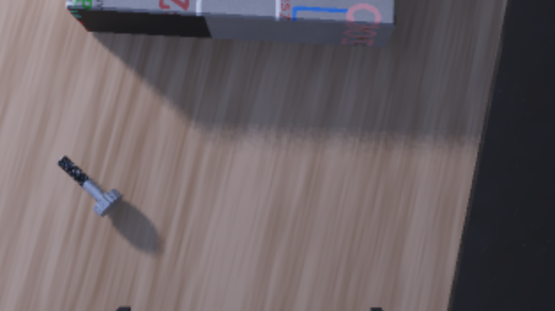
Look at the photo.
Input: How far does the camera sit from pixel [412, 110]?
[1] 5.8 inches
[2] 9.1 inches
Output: [2] 9.1 inches
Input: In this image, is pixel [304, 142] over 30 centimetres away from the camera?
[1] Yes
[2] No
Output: [2] No
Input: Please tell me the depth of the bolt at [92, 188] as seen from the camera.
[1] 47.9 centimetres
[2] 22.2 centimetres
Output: [2] 22.2 centimetres
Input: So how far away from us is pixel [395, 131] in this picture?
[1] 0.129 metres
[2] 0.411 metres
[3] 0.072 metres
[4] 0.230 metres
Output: [4] 0.230 metres
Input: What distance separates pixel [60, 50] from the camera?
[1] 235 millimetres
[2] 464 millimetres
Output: [1] 235 millimetres
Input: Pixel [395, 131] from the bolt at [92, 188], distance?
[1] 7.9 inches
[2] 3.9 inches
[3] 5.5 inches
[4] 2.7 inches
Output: [2] 3.9 inches
